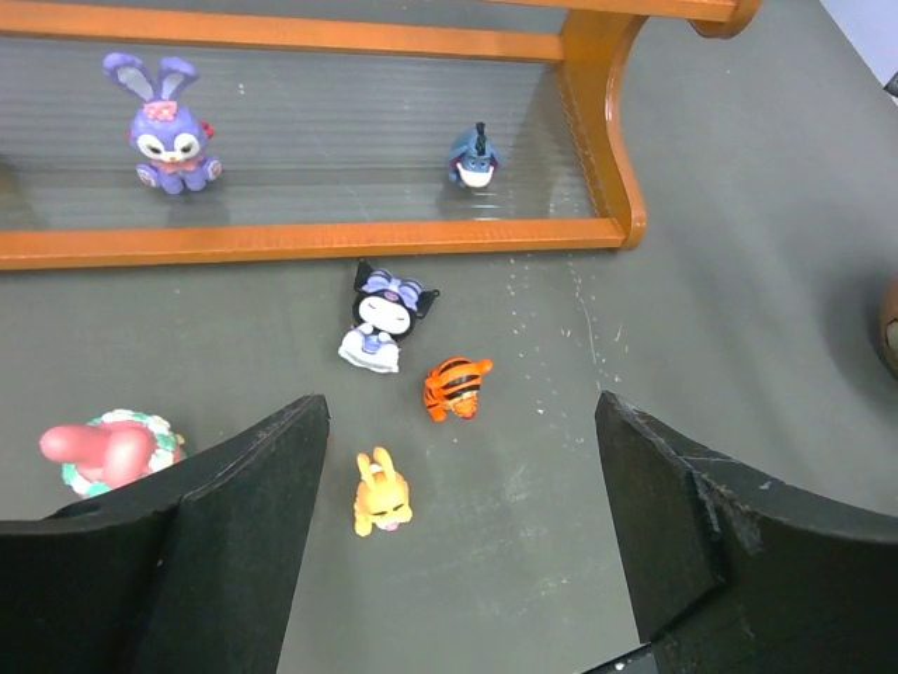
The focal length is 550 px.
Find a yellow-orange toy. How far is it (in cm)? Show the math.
Pixel: (382, 506)
Edge pixels: (378, 447), (384, 529)
Size in the image = √((384 - 378)² + (529 - 447)²) = 82 px
Real size ≈ 3.8 cm
Depth = focal length · real size / size in the image = 550 · 3.8 / 82 = 25.5 cm
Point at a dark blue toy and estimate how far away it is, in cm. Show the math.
Pixel: (474, 160)
Edge pixels: (475, 127), (475, 187)
Size in the image = 187 - 127 = 60 px
Real size ≈ 3.5 cm
Depth = focal length · real size / size in the image = 550 · 3.5 / 60 = 32.1 cm
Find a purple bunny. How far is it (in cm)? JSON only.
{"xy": [166, 134], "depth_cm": 27.8}
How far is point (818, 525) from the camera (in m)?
0.06
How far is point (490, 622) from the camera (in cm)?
27.6
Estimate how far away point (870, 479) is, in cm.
35.2
